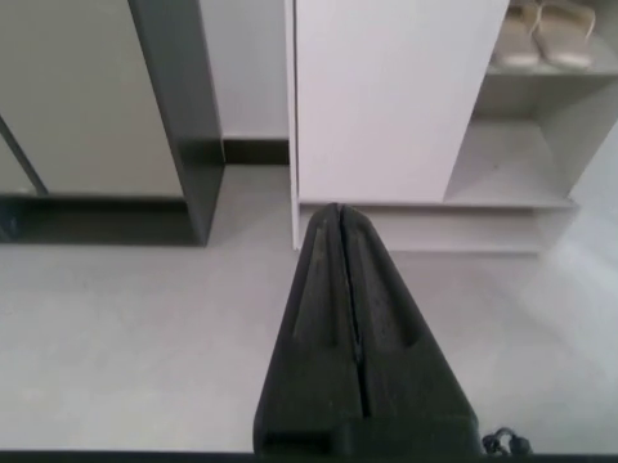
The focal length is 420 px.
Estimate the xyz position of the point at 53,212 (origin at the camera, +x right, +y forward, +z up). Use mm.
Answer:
(-504, 826, 36)

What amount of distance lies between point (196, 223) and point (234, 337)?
8.57 inches

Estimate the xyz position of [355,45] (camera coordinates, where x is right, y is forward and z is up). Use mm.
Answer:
(56, 519, 226)

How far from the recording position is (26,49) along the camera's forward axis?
52.8cm

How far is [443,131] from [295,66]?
0.23m

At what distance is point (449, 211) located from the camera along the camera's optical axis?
848mm

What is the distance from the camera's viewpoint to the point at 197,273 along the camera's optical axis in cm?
78.9

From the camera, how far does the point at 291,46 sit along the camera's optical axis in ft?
1.71

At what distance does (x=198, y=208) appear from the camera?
768 millimetres

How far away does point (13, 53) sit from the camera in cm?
53.3

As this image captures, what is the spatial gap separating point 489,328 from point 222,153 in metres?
0.64

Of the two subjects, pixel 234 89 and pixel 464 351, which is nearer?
pixel 464 351

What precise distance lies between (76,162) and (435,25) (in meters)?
0.56

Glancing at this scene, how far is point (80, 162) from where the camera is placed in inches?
26.03

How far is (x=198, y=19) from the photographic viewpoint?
728mm

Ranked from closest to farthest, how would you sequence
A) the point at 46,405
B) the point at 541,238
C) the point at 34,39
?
the point at 34,39, the point at 46,405, the point at 541,238

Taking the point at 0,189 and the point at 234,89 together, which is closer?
the point at 0,189

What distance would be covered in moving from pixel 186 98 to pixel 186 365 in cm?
42.8

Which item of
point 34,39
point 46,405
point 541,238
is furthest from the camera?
point 541,238

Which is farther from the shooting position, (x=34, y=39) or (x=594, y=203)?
(x=594, y=203)

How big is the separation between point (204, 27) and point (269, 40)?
12.0cm

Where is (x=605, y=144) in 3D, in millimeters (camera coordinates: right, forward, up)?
(435, 626, 127)

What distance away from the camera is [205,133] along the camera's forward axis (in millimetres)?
800
